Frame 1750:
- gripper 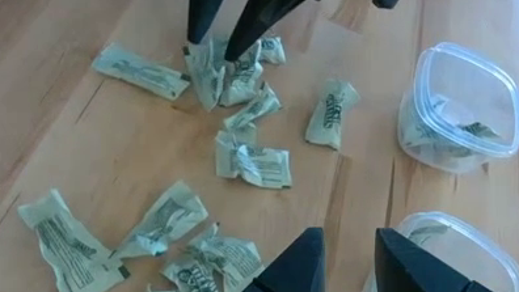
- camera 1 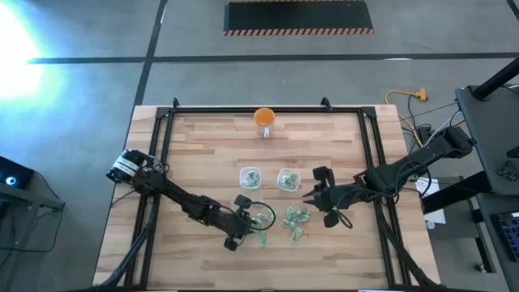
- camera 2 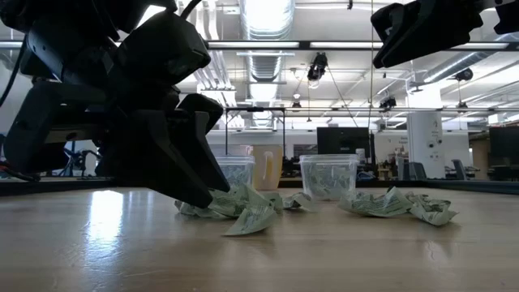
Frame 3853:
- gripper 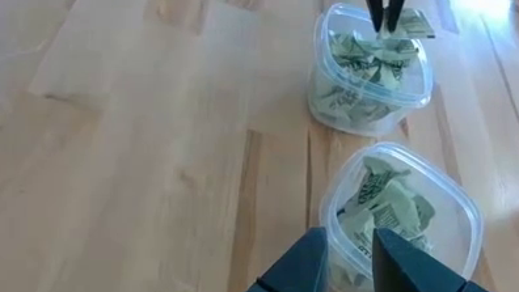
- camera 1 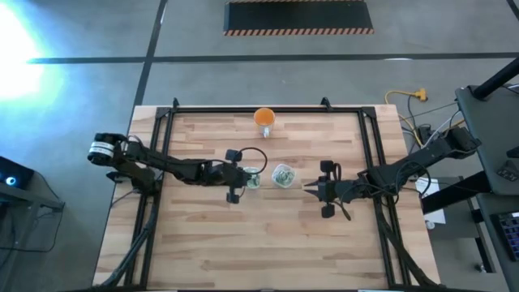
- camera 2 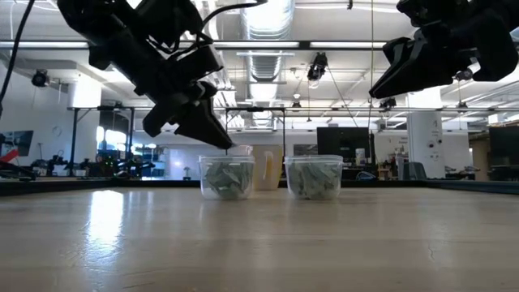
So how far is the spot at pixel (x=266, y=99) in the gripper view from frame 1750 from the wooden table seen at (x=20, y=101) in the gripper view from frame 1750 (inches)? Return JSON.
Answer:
{"estimate_in": 5.8}
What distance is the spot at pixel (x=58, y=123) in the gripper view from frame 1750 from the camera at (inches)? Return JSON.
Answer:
{"estimate_in": 10.8}
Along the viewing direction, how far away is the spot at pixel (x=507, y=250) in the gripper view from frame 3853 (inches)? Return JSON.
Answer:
{"estimate_in": 11.6}
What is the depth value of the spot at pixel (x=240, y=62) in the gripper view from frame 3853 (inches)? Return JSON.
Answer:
{"estimate_in": 13.2}
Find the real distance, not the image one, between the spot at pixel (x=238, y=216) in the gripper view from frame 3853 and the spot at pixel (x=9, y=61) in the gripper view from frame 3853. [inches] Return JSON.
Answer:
{"estimate_in": 6.5}
